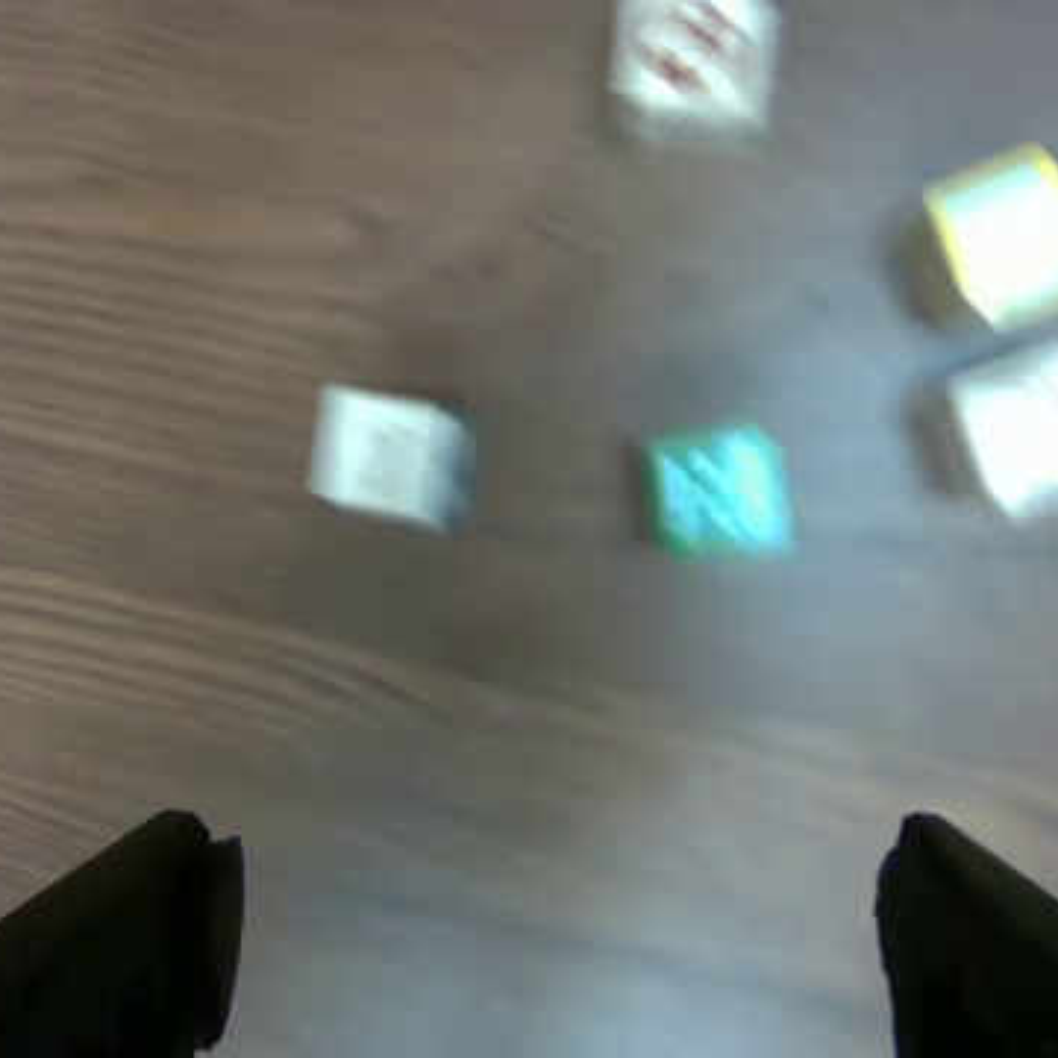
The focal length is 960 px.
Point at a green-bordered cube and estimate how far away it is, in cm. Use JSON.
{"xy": [715, 468], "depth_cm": 23.7}
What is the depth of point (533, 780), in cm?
28.2
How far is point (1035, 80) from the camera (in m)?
0.249
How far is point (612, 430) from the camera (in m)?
0.270
